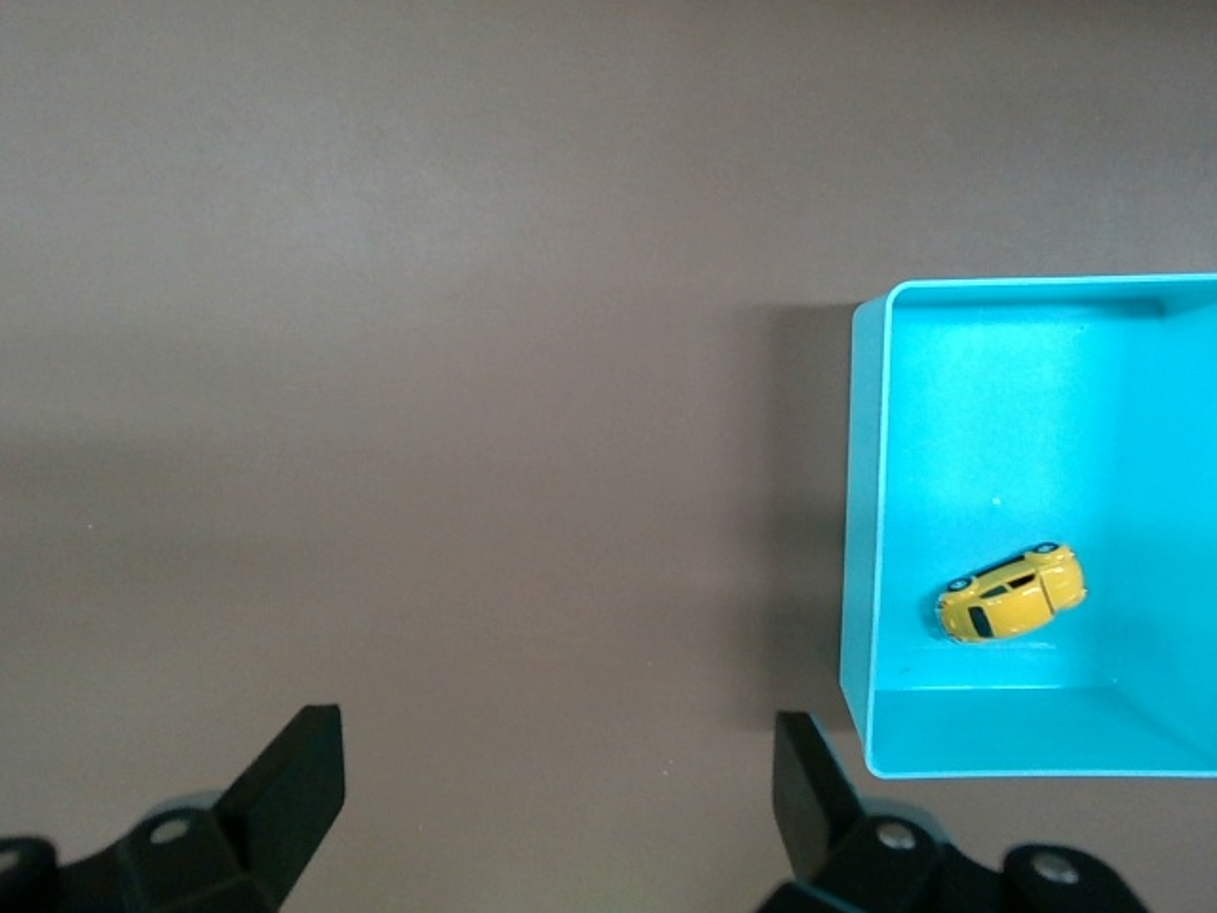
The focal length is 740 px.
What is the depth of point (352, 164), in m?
0.524
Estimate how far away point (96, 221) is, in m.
0.536
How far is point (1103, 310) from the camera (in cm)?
52.0
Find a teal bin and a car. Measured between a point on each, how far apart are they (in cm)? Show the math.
Teal bin: pixel (1029, 409), depth ≈ 53.6 cm
Car: pixel (1012, 598), depth ≈ 52.7 cm
Gap in the image plane ≈ 13.8 cm
Depth gap = 53.6 − 52.7 = 0.9 cm
Straight-line distance = √(gap in the image plane² + depth gap²) = √(13.8² + 0.9²) = 13.8 cm
